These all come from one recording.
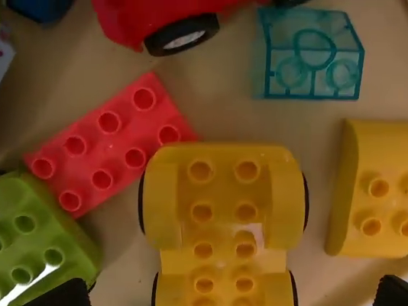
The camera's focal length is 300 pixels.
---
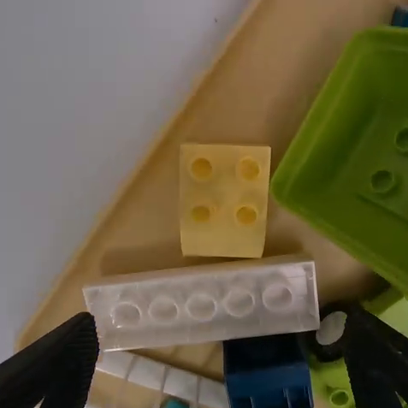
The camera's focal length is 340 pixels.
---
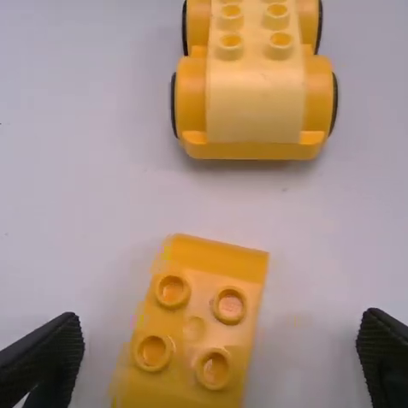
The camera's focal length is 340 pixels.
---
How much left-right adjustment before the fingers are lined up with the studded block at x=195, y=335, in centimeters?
left 0.7
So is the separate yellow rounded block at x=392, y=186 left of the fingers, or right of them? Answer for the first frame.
right
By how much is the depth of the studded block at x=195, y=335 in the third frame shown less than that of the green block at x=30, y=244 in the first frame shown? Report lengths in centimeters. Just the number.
3.0
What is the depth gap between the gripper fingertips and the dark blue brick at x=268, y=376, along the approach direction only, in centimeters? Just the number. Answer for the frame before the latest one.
1.7
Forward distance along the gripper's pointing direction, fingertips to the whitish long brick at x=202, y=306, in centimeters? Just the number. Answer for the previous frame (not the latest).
3.8
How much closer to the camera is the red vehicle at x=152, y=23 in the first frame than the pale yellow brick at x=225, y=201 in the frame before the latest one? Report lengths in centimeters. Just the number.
4.1
